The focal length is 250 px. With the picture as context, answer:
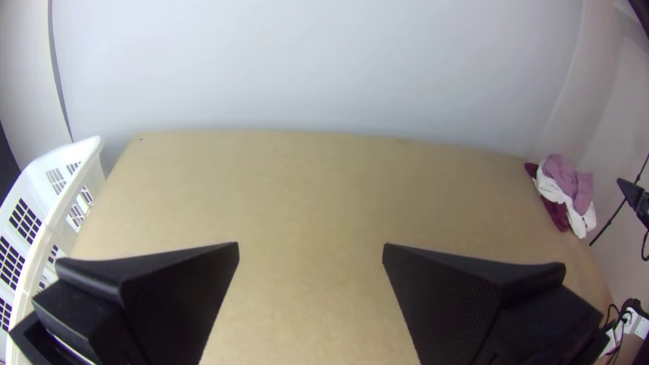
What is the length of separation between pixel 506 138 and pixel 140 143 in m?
1.15

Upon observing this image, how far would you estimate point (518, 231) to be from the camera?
15.26 inches

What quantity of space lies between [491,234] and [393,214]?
20.8 cm

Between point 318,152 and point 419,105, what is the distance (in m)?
0.35

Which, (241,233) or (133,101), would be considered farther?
(133,101)

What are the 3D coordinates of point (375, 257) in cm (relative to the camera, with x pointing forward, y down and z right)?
(30.0, 9.6, 6.6)

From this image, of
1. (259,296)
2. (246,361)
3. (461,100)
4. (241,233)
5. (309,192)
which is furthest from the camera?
(461,100)

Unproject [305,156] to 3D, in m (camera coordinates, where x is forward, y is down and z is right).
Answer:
(0.436, -0.046, -0.034)

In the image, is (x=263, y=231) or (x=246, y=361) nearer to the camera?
(x=246, y=361)

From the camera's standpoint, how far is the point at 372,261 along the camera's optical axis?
294 millimetres

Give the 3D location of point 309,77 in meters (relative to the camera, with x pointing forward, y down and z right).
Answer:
(0.517, -0.236, -0.031)

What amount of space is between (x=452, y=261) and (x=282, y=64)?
1.714 ft

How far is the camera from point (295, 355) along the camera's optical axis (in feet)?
0.64

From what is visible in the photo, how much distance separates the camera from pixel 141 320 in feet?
0.13

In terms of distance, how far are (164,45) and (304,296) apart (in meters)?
0.56

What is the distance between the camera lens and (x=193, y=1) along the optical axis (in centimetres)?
35.1

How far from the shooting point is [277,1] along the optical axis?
0.39 meters

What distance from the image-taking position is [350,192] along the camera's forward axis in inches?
15.10

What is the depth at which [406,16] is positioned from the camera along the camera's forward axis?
0.44 m

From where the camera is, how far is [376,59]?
511 millimetres

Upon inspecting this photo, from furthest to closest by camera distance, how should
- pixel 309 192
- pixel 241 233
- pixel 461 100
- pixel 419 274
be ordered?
pixel 461 100 → pixel 309 192 → pixel 241 233 → pixel 419 274

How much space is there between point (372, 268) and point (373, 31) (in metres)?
0.48
